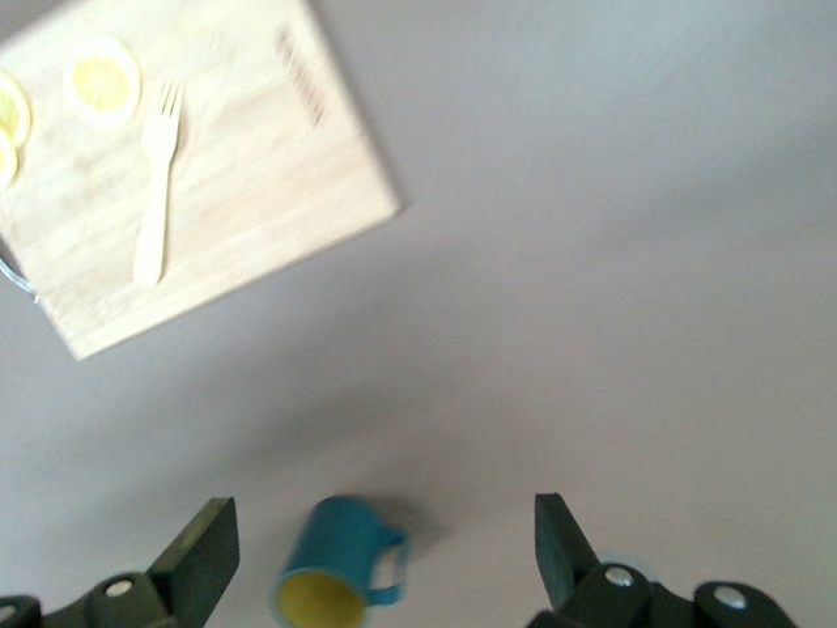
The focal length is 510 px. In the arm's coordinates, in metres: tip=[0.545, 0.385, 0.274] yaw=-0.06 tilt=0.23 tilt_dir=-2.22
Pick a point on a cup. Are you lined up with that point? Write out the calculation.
Cup: at (321, 589)
Where the gripper would land: (447, 288)
Error right in the picture ≈ -0.101 m
Error up in the picture ≈ -0.244 m
Picture right, in the arm's axes = (cos(yaw), sin(yaw)) = (cos(-0.06), sin(-0.06)) = (0.998, -0.060)
Picture up, in the arm's axes = (-sin(yaw), cos(yaw)) = (0.060, 0.998)
Move = error right × picture right + error up × picture up = -0.101 × (0.998, -0.060) + (-0.244) × (0.060, 0.998) = (-0.115, -0.237) m
New position = tip + move = (0.545, 0.385) + (-0.115, -0.237) = (0.430, 0.148) m
Length of the move = √((-0.115)² + (-0.237)²) = 0.263 m
Lined up (within 0.02 m)? 0.263 ≥ 0.02, so no
